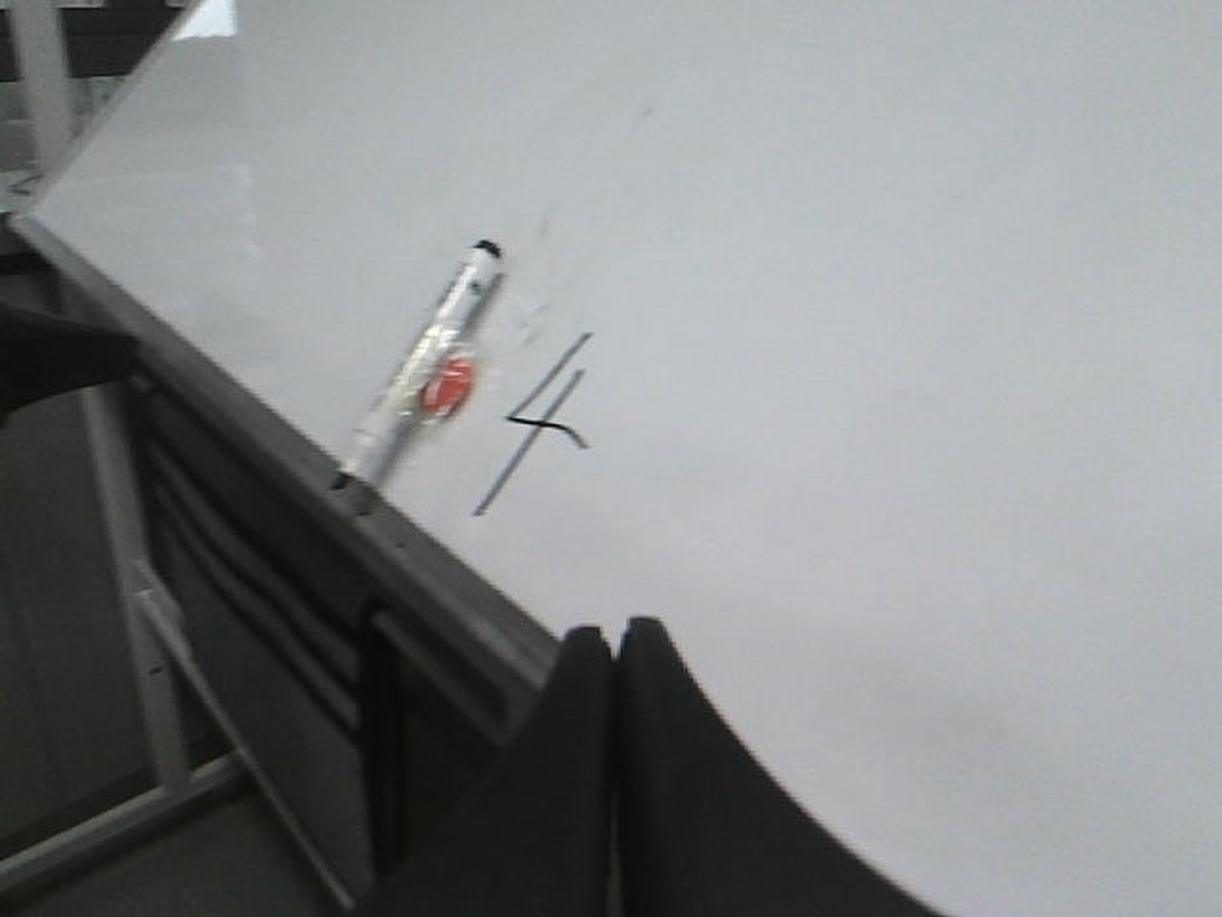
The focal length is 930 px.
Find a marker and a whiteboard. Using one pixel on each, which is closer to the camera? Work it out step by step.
Marker: pixel (396, 409), depth ≈ 42.2 cm
Whiteboard: pixel (884, 258), depth ≈ 33.2 cm
Comparison: 33.2 < 42.2
Closer: whiteboard
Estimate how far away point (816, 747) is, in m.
0.267
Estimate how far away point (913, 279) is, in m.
0.322
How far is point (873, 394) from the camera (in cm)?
31.0
